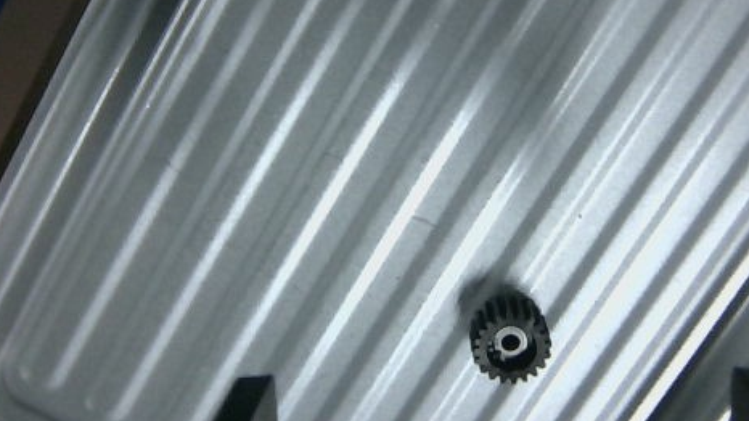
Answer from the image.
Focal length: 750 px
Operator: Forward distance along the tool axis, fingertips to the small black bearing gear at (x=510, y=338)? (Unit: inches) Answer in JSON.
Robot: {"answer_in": 1.7}
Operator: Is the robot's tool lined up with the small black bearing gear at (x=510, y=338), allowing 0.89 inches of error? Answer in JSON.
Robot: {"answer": true}
